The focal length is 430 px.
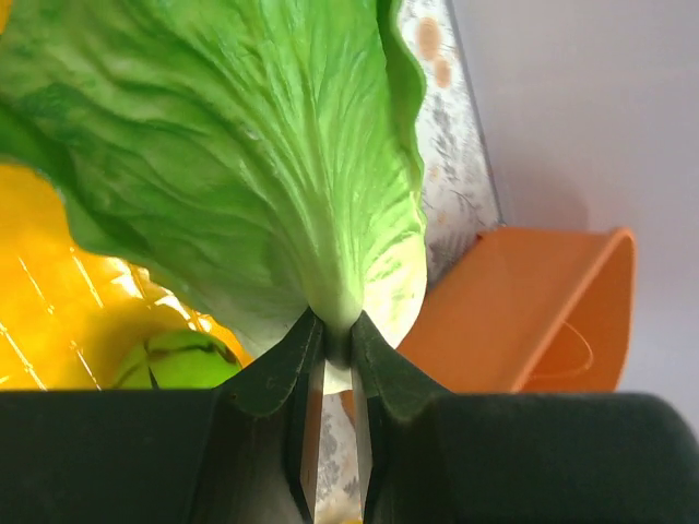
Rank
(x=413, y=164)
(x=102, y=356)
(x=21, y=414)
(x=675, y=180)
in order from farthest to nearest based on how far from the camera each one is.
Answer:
(x=675, y=180) → (x=102, y=356) → (x=413, y=164) → (x=21, y=414)

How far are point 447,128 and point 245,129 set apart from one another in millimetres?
403

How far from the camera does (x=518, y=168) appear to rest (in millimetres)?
554

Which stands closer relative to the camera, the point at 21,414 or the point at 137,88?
the point at 21,414

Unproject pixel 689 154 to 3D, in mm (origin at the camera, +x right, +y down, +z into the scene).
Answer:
(337, -108, 408)

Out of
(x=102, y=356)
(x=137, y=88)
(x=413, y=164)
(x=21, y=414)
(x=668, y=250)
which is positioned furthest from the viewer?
(x=668, y=250)

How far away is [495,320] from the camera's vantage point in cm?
40.8

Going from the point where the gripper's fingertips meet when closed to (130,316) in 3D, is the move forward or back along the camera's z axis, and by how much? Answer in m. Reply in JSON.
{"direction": "forward", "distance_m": 0.136}

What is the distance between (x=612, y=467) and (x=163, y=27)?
0.449 feet

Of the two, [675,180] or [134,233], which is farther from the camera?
[675,180]

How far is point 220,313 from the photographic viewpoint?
14.8cm

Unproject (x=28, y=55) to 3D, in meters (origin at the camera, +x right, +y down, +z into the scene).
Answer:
(-0.095, -0.064, 0.129)

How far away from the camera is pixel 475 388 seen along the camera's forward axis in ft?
1.146

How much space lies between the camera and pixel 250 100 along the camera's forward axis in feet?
0.401

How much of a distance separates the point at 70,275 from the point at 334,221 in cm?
20.5

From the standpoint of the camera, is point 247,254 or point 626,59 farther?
point 626,59

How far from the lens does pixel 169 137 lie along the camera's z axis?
128 millimetres

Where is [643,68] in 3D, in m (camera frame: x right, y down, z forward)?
(0.275, -0.180, 0.384)

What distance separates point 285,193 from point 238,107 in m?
0.028

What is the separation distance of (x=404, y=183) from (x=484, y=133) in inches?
17.42

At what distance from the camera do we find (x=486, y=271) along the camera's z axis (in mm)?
484

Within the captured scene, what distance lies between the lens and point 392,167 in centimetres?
15.4

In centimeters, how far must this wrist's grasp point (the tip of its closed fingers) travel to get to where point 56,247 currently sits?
19.5

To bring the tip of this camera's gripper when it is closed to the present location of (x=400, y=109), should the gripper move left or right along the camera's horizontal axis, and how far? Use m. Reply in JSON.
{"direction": "right", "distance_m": 0.023}

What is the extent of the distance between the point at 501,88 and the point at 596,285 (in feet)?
0.909

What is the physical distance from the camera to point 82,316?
10.44 inches

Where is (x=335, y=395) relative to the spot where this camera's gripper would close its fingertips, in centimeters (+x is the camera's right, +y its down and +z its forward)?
(-0.4, 11.8, 29.8)
